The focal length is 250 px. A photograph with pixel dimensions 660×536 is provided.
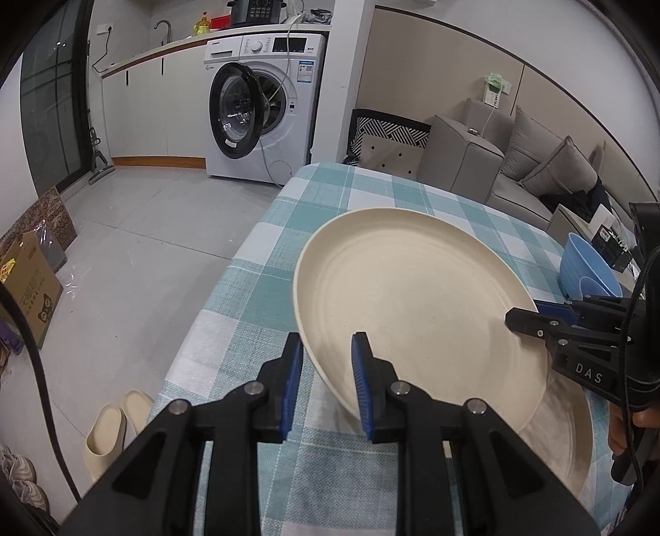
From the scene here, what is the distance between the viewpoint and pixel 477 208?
0.471m

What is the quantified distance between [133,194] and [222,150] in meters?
0.694

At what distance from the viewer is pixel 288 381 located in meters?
0.082

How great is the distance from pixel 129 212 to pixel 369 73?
1.667 m

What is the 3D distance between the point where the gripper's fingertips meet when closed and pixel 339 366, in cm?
1.8

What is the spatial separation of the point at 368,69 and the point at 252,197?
3.684 feet

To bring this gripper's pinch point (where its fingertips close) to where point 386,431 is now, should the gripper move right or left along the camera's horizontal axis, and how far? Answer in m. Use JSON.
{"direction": "right", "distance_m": 0.017}

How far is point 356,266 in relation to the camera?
0.179 meters

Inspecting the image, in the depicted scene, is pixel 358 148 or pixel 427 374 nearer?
pixel 427 374

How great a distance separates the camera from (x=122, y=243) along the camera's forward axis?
881 mm

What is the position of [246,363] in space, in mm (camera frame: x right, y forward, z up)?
(-65, 185, -72)

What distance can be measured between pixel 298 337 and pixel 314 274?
5.4 cm

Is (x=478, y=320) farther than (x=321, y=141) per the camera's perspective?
No

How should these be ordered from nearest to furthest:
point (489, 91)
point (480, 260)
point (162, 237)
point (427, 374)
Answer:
point (427, 374)
point (480, 260)
point (162, 237)
point (489, 91)

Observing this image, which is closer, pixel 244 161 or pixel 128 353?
pixel 128 353

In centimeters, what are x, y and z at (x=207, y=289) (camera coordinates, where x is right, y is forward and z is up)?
(-41.6, 80.3, -5.2)

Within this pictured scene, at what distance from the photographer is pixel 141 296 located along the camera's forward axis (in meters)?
0.721

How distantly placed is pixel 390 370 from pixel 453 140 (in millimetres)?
1196

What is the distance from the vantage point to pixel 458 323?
0.167 metres

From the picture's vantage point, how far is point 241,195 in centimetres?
124.5

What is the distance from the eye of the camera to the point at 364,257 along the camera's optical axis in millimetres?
185

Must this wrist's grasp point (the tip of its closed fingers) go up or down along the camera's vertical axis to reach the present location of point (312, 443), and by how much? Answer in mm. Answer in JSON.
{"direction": "down", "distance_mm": 84}

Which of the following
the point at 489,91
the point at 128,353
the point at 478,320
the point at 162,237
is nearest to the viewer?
the point at 478,320

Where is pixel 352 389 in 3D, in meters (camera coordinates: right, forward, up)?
(0.013, 0.125, -0.061)

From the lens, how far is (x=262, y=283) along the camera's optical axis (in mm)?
247

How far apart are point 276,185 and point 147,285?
34.67 inches

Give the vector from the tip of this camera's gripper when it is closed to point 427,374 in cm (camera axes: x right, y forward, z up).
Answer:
(6.2, 1.0, -2.8)
